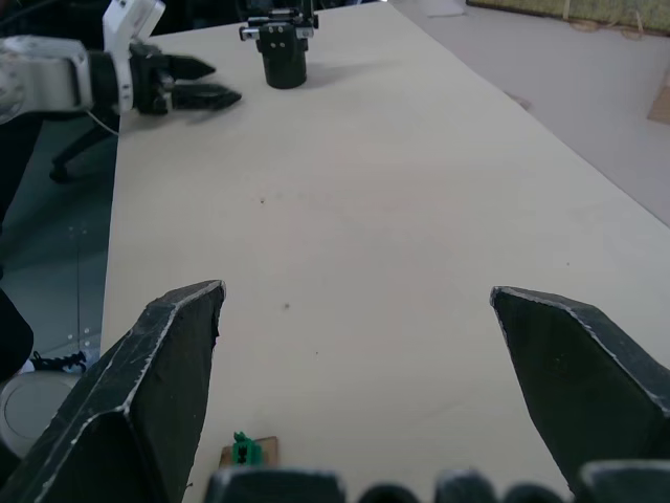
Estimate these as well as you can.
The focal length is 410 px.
Input: Which has the larger depth value, the pale bench at 398,200 or pixel 557,411?
Output: The pale bench at 398,200, it's more distant.
Input: Find the depth of pixel 601,204. Give it in mm. Roughly is fine.
Output: Pixel 601,204 sits about 306 mm away.
Input: What's the distance between the small green block at 249,452 and pixel 161,101? Give it in mm. Roughly is fine.
Output: It comes to 370 mm.
